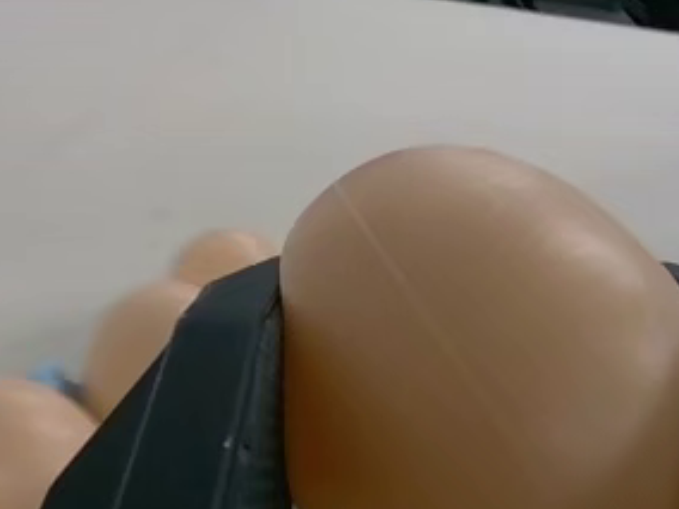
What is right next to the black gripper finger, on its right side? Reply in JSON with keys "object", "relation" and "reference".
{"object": "large brown egg", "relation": "next to", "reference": "black gripper finger"}
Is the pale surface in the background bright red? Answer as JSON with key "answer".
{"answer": "no"}
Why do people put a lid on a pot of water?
A lid traps heat so the water boils faster.
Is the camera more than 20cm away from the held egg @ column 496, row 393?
No
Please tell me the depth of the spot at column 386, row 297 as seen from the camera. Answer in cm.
8.4cm
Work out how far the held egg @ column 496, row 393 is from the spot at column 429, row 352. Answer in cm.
0.7cm
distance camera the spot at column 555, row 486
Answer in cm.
7.5cm
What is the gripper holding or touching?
a brown egg
